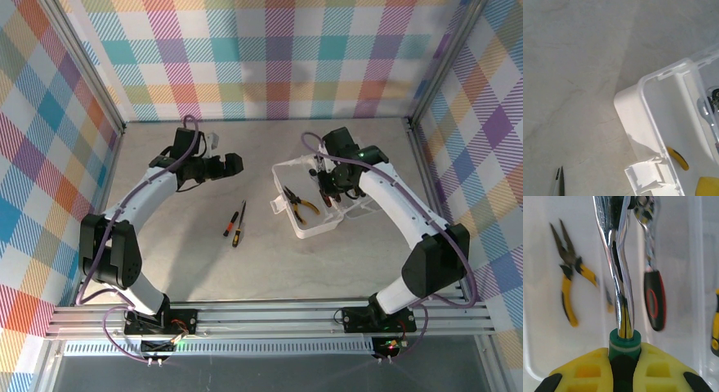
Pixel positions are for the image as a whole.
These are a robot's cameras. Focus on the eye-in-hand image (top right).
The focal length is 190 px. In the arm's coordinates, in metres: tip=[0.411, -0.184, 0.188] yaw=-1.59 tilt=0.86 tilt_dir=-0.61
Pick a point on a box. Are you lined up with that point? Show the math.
Box: pixel (633, 124)
Going straight down, the gripper lands at: (526, 171)
Error right in the image ~ 0.139 m
Error up in the image ~ 0.065 m
Image right, in the arm's axes = (cos(yaw), sin(yaw)) = (cos(-1.59), sin(-1.59)) = (-0.019, -1.000)
Image up, in the arm's axes = (-sin(yaw), cos(yaw)) = (1.000, -0.019)
Move = error right * image right + error up * image up = 0.139 * (-0.019, -1.000) + 0.065 * (1.000, -0.019) = (0.062, -0.140) m
Target = tip + move = (0.411, -0.184) + (0.062, -0.140) = (0.473, -0.324) m
Distance to move = sqrt(0.062**2 + (-0.140)**2) = 0.153 m
Lined up (within 0.02 m)? 0.153 >= 0.02, so no
